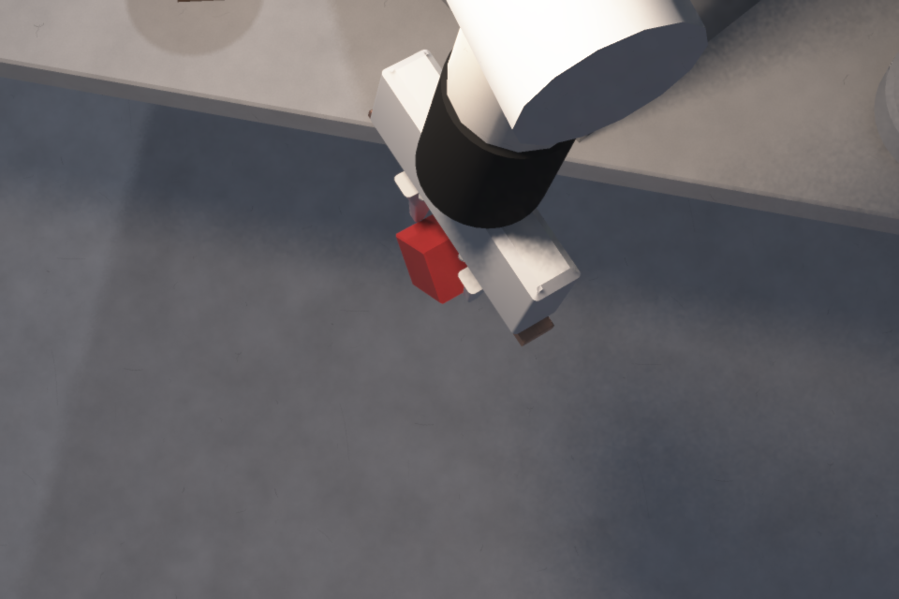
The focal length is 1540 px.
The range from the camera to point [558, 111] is 51.2 centimeters.
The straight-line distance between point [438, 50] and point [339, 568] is 72.8 centimeters.
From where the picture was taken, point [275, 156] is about 167.4 centimeters away.
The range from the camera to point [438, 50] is 96.9 centimeters.
